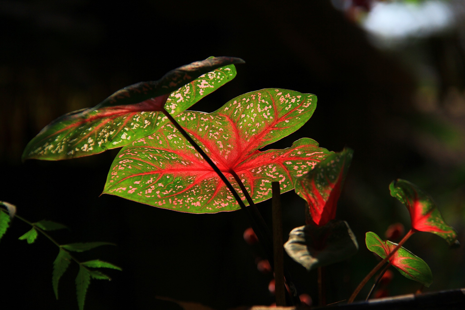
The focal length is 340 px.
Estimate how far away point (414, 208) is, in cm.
28.1
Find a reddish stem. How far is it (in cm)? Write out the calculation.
Location: (380, 266)
Edge pixels: (347, 303), (414, 228)
Size in pixels = √((414 − 347)² + (303 − 228)²) = 101 px
Physical size ≈ 8.7 cm
Depth = focal length × physical size ÷ size in pixels = 340 × 8.7 ÷ 101 = 29.3 cm
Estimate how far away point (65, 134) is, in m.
0.287
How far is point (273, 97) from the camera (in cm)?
34.9
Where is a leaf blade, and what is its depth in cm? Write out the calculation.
Location: (128, 113)
Edge pixels: (22, 157), (241, 61)
Size in pixels = √((241 − 22)² + (157 − 61)²) = 239 px
Physical size ≈ 20.8 cm
Depth = focal length × physical size ÷ size in pixels = 340 × 20.8 ÷ 239 = 29.6 cm
